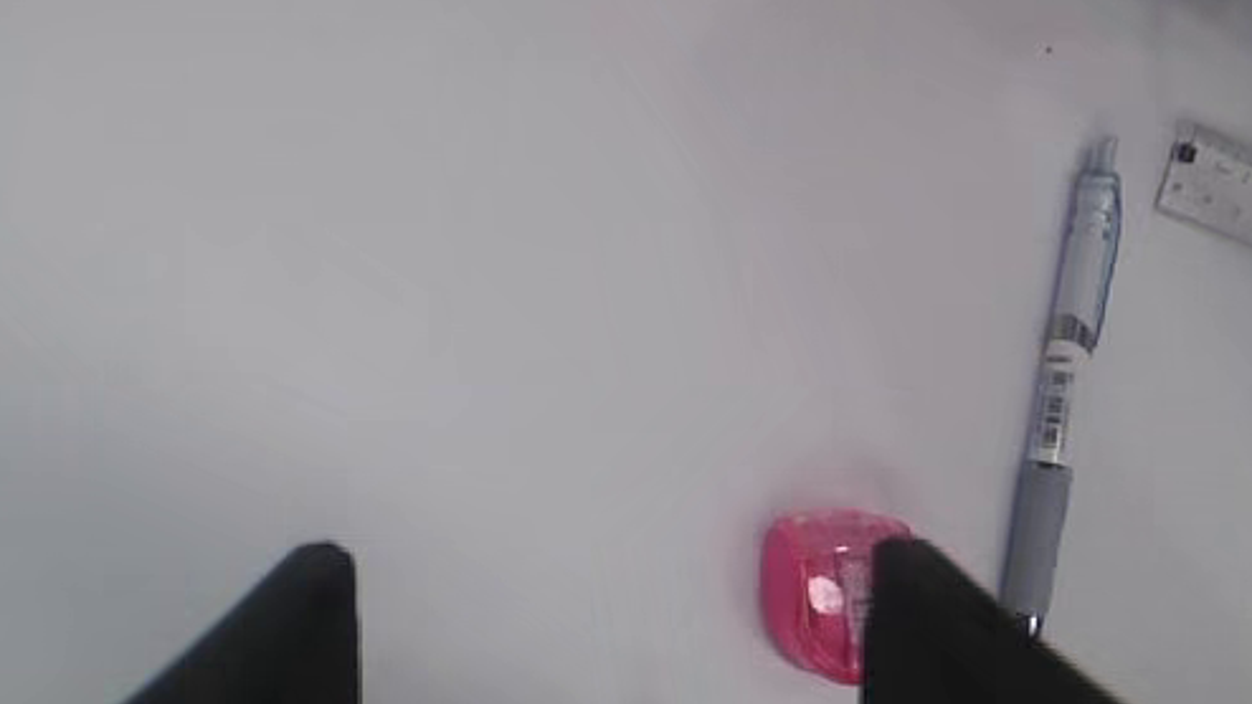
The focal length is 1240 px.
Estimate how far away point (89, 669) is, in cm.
26.5
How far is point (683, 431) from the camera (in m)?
0.311
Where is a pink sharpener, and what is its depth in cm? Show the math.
Position in the image: (819, 553)
Opposite edges: (795, 661), (847, 510)
Size in pixels = sqrt((847 - 795)^2 + (661 - 510)^2) = 160 px
Physical size ≈ 4.0 cm
Depth = focal length * physical size / size in pixels = 1240 * 4.0 / 160 = 31.0 cm
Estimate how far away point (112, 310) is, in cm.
27.3
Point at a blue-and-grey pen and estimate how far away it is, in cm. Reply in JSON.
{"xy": [1093, 211], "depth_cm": 34.5}
